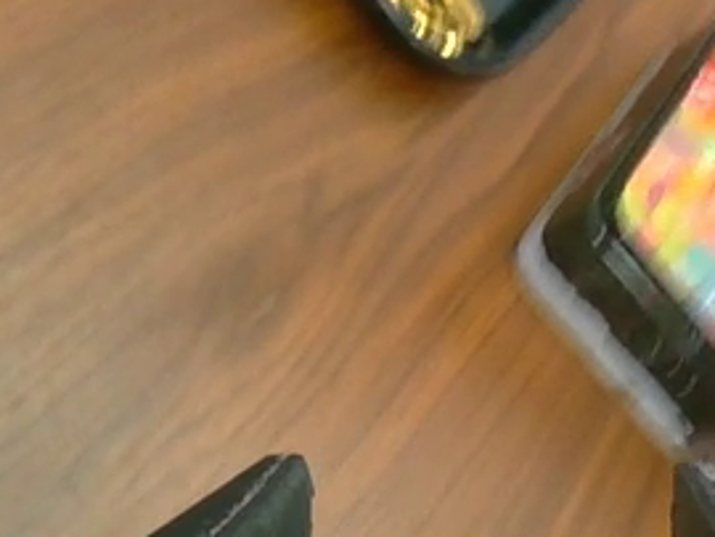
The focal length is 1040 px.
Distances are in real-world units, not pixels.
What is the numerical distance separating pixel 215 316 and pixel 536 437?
122mm

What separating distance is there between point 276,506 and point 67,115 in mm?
204

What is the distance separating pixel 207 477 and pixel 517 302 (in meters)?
0.135

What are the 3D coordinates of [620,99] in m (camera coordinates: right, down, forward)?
(0.115, -0.075, 0.444)

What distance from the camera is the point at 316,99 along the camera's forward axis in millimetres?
357

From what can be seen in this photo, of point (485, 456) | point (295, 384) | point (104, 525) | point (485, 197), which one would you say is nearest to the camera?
point (104, 525)

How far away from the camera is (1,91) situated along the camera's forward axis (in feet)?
0.988

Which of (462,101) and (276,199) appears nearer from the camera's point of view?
(276,199)

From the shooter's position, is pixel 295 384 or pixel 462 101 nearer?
pixel 295 384

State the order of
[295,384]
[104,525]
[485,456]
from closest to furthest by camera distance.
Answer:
[104,525]
[295,384]
[485,456]

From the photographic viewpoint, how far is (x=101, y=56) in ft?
1.050

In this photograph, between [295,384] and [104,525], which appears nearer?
[104,525]

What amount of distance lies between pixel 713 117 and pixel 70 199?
28.6 centimetres

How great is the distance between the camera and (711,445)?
37.9cm

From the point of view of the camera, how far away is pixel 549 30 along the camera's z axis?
15.61 inches

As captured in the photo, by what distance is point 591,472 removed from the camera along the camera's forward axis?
36.7cm

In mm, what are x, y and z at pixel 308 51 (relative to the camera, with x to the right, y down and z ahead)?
(-15, -73, 361)

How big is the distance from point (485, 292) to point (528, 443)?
5.6cm

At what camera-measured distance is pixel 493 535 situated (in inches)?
13.23

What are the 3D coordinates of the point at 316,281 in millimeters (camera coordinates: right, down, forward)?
(-12, 4, 333)

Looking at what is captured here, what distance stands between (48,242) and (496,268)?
15.4 centimetres

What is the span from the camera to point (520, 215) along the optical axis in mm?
389

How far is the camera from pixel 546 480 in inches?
13.98
